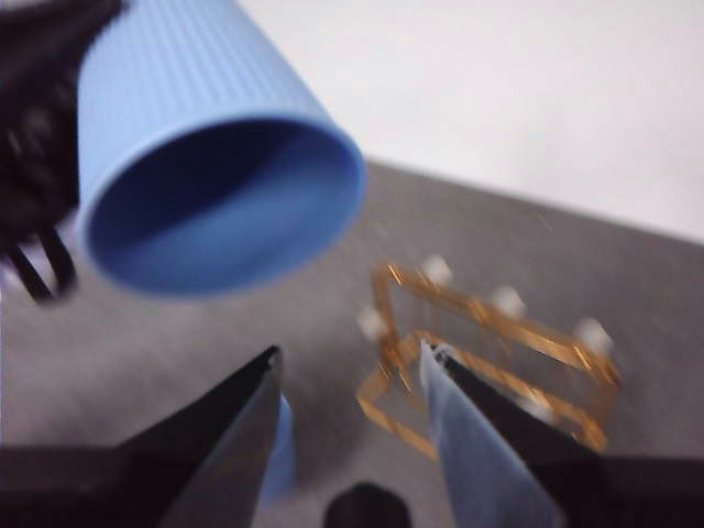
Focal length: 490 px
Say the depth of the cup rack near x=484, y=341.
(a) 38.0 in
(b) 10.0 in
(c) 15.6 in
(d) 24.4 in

d

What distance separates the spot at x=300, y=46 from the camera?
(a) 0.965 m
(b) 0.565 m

a

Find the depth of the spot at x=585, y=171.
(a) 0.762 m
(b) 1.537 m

a

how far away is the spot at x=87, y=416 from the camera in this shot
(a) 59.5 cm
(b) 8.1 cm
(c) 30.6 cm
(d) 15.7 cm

a

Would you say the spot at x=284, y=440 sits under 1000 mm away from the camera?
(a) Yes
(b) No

a

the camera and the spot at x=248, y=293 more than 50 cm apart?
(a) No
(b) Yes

b

